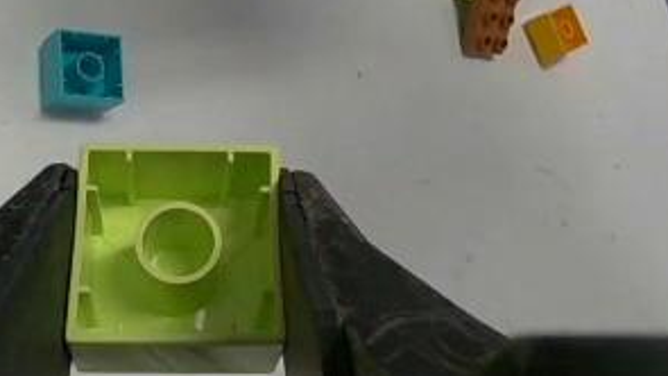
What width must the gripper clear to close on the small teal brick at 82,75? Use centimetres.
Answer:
3.7 cm
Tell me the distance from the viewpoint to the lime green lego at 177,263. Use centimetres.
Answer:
14.5 cm
